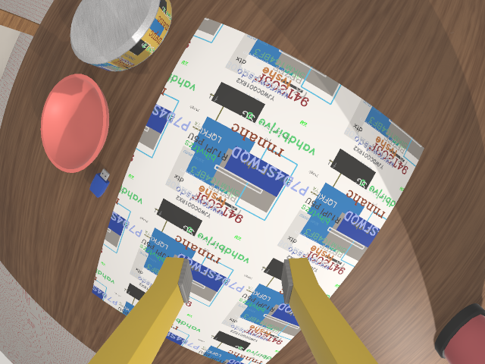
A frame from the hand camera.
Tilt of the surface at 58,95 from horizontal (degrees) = 64°
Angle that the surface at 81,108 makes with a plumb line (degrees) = 90°
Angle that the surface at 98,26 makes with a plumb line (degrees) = 90°
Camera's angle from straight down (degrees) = 11°
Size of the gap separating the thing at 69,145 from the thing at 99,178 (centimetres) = 1.4 cm
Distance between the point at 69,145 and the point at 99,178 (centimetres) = 4.6 cm
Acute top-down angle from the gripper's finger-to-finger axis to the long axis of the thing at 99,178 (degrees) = 50°
